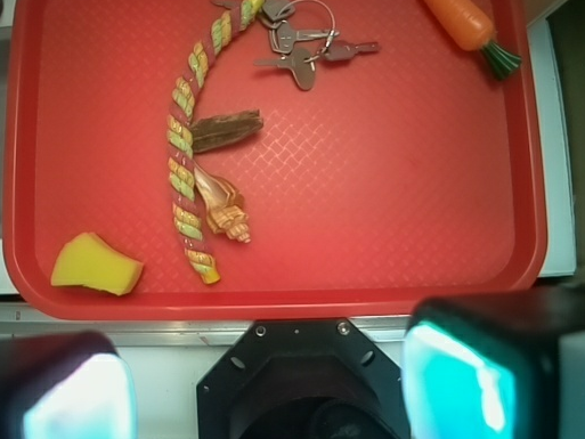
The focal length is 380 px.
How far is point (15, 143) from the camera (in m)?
0.270
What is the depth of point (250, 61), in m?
0.290
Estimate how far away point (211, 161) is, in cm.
28.4
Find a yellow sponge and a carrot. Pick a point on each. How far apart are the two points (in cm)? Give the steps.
Yellow sponge: pixel (95, 265), depth ≈ 26.1 cm
Carrot: pixel (452, 6), depth ≈ 28.0 cm
Gap across the image ≈ 33.0 cm
Depth gap = 28.0 - 26.1 = 1.9 cm
Distance = √(gap across the image² + depth gap²) = √(33.0² + 1.9²) = 33.1 cm
